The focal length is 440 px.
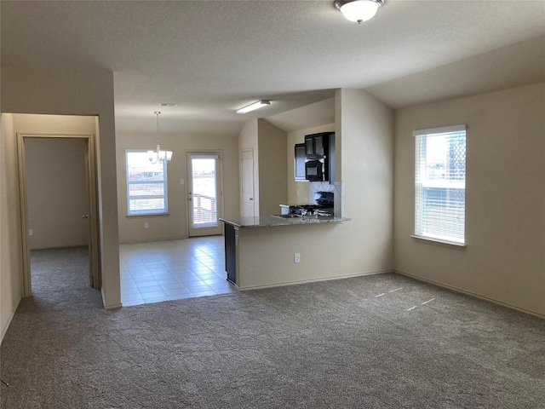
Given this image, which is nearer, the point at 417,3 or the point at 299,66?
the point at 417,3

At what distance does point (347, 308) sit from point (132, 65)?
3.27 m

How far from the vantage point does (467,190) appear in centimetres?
494

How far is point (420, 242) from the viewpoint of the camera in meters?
5.68

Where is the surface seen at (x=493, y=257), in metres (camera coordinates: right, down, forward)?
(2.36, 0.57, 4.68)

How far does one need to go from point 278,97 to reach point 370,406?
4.53 metres

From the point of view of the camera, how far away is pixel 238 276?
17.7 feet

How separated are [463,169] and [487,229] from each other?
75 centimetres

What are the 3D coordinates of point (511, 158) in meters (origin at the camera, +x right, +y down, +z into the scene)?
(2.42, -0.47, 4.44)

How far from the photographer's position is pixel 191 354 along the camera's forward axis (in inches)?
139

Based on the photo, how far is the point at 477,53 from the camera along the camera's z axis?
13.1ft

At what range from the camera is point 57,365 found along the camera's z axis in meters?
3.35

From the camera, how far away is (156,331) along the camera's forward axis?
405cm

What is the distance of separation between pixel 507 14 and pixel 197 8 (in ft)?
6.90

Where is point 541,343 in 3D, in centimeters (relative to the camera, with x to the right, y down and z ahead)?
(223, 116, 364)

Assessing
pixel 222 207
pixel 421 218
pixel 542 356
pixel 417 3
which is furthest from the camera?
pixel 222 207

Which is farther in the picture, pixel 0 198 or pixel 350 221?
pixel 350 221

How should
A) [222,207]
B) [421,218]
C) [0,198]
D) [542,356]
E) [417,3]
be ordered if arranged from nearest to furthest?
[417,3]
[542,356]
[0,198]
[421,218]
[222,207]

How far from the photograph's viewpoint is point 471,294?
497 centimetres

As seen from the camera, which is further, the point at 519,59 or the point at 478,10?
the point at 519,59

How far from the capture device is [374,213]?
19.5 feet

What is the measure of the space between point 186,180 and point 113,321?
559 centimetres

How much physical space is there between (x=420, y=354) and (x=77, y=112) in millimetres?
3916
